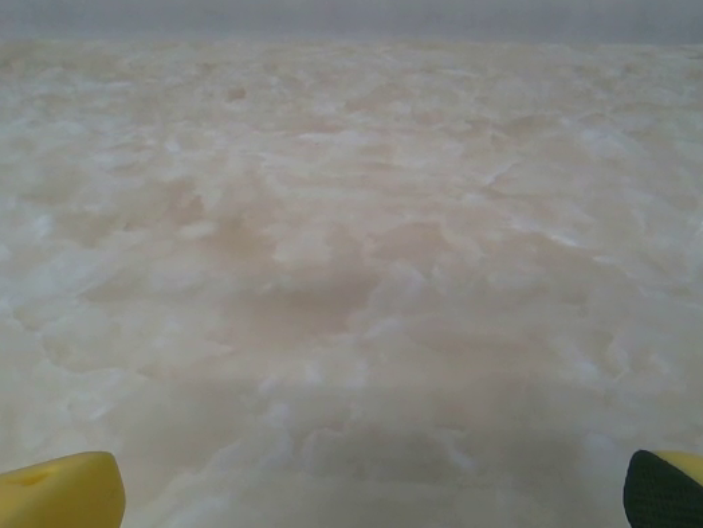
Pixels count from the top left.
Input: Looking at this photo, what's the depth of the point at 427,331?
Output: 21.5 centimeters
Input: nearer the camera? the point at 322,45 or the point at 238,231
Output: the point at 238,231
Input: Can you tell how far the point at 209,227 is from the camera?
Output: 26.4 centimeters
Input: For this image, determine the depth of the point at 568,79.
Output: 35.4 centimeters
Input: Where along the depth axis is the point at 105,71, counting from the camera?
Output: 38.4 centimeters
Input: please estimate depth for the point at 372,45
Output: 40.2 centimeters
